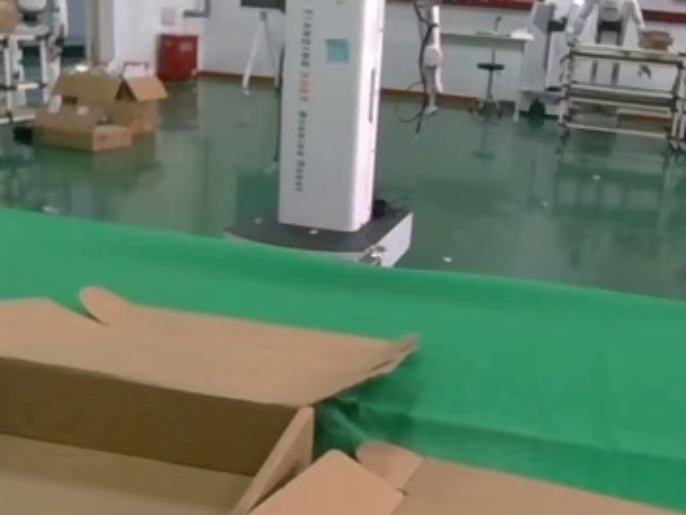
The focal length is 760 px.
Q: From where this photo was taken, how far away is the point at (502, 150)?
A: 521.8 centimetres
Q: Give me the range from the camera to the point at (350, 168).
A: 260.5 centimetres
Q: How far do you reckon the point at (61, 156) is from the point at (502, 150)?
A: 279.7 centimetres
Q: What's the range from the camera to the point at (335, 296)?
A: 76.8 centimetres
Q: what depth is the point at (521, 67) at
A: 618.8 centimetres
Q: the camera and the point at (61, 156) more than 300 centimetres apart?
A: Yes
